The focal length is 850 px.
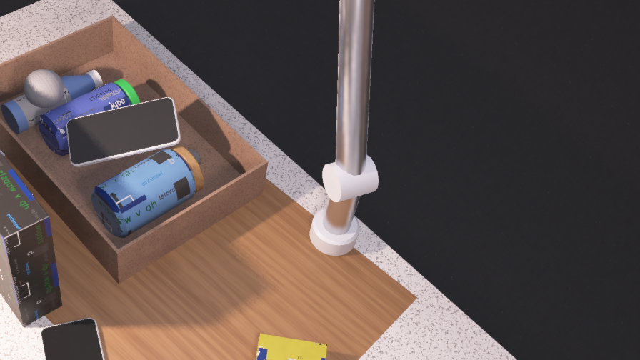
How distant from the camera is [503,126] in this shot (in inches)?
93.36

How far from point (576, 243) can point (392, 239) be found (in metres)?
0.48

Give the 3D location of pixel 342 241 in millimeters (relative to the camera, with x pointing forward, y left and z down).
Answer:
(1204, -32, 87)

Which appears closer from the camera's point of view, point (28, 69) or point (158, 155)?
point (158, 155)

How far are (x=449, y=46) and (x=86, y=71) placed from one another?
1425 millimetres

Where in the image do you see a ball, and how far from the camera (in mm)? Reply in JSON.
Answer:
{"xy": [43, 88], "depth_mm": 1211}

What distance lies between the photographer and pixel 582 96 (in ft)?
8.21

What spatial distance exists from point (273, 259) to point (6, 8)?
1.52 metres

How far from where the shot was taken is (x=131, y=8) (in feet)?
7.97

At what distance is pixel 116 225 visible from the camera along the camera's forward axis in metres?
1.15

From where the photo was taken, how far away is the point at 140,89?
1.37m

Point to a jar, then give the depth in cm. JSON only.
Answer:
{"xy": [147, 191], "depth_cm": 115.1}

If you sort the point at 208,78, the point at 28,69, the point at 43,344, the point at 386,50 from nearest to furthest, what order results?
1. the point at 43,344
2. the point at 28,69
3. the point at 208,78
4. the point at 386,50

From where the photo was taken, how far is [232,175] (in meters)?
1.29

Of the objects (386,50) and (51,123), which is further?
(386,50)

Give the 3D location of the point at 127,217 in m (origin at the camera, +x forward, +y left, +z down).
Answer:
(1.134, 0.258, 0.050)

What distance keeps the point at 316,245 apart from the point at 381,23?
4.827 ft

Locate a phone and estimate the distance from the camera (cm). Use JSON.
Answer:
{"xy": [123, 131], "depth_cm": 119.9}

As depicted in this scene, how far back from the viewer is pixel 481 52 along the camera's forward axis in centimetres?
255.6

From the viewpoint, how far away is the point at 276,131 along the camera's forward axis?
222.0 centimetres
